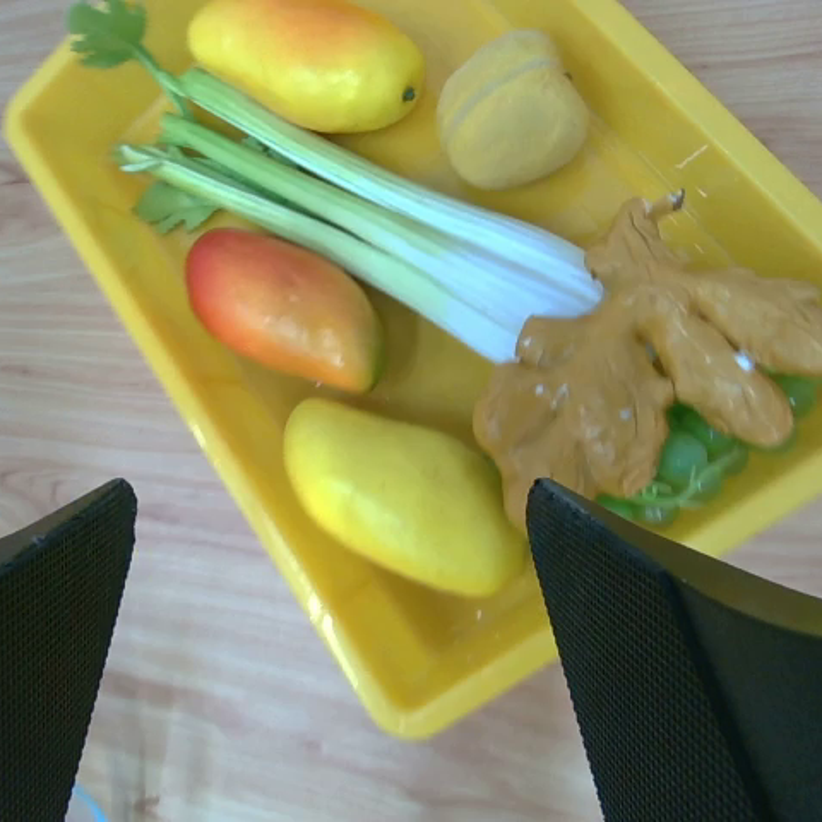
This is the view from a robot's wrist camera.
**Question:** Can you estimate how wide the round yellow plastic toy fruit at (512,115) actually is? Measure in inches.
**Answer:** 2.2 inches

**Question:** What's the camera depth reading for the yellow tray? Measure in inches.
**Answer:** 11.7 inches

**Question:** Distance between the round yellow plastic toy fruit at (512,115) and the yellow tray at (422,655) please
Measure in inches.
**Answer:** 9.3 inches

